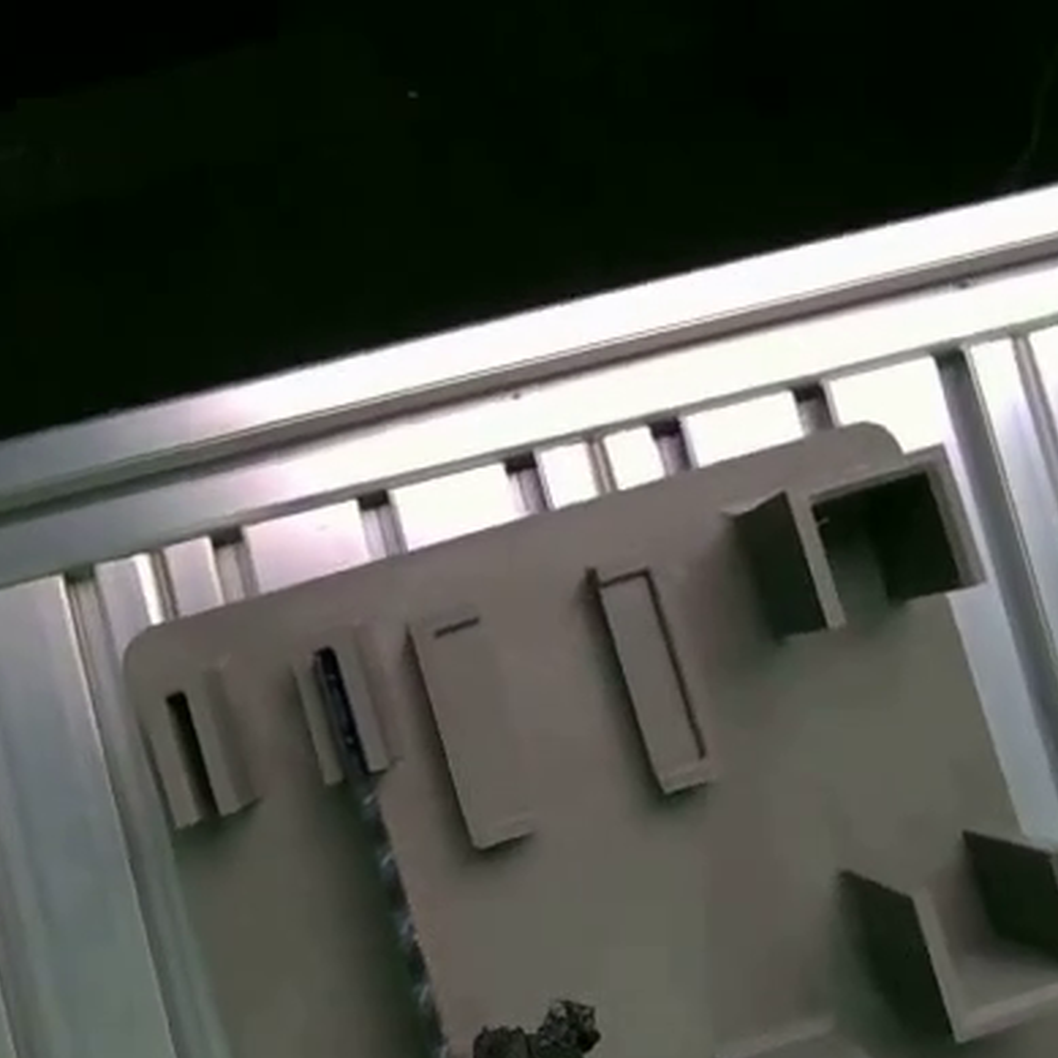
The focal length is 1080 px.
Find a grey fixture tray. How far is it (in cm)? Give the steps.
Location: (673, 727)
Endpoints: (235, 1034), (1011, 809)
Size in pixels = √((1011 - 235)² + (1034 - 809)²) = 808 px
Physical size ≈ 20.4 cm
Depth = focal length · physical size / size in pixels = 1080 · 20.4 / 808 = 27.3 cm
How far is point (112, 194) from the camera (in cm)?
101.6
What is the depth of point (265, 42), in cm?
103.9
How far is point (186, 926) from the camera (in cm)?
27.3
